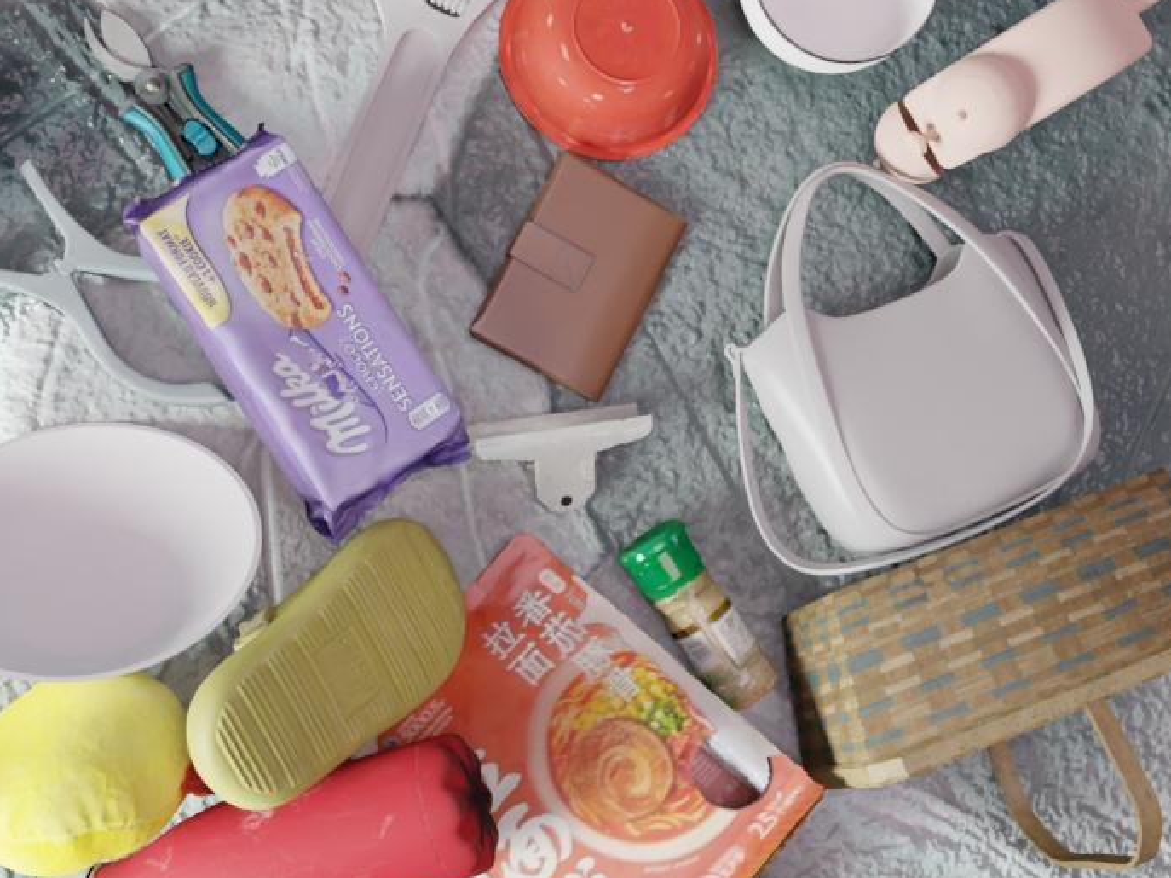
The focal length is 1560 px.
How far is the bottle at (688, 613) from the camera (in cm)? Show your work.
Endpoints: (643, 533), (756, 703)
Real size ≈ 11.5 cm
Size in pixels = √((756 − 643)² + (703 − 533)²) = 204 px
Distance from the camera = focal length × real size / size in pixels = 1560 × 11.5 / 204 = 87.9 cm
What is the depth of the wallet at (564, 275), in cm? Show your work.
Endpoints: (626, 184), (532, 368)
Real size ≈ 11.8 cm
Size in pixels = √((626 − 532)² + (368 − 184)²) = 207 px
Distance from the camera = focal length × real size / size in pixels = 1560 × 11.8 / 207 = 88.9 cm
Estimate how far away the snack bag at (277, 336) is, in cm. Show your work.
Endpoints: (189, 173), (392, 491)
Real size ≈ 19.8 cm
Size in pixels = √((392 − 189)² + (491 − 173)²) = 377 px
Distance from the camera = focal length × real size / size in pixels = 1560 × 19.8 / 377 = 81.9 cm
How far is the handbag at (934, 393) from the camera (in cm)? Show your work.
Endpoints: (854, 162), (854, 574)
Real size ≈ 23.4 cm
Size in pixels = 574 − 162 = 412 px
Distance from the camera = focal length × real size / size in pixels = 1560 × 23.4 / 412 = 88.6 cm
